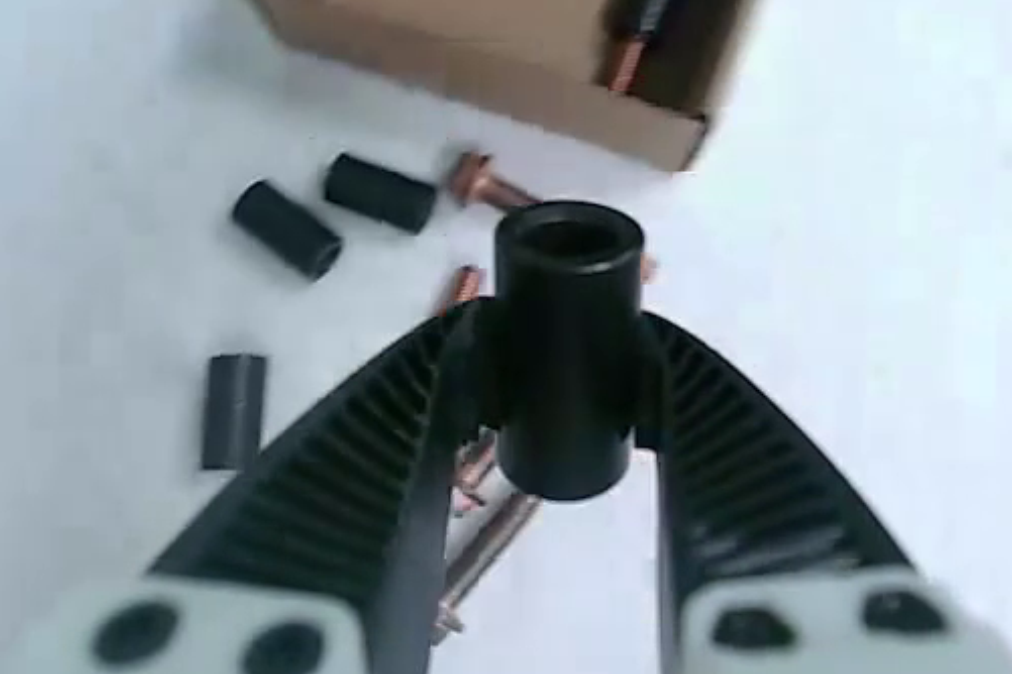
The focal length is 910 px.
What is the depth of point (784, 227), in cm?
30.8
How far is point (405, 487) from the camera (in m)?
0.10
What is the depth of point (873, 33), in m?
0.32
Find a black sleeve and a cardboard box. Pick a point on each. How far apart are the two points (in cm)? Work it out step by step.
Black sleeve: at (574, 362), depth ≈ 12.3 cm
Cardboard box: at (477, 55), depth ≈ 27.2 cm
Gap across the image ≈ 7.3 cm
Depth gap = 27.2 - 12.3 = 14.9 cm
Distance = sqrt(gap across the image^2 + depth gap^2) = sqrt(7.3^2 + 14.9^2) = 16.6 cm
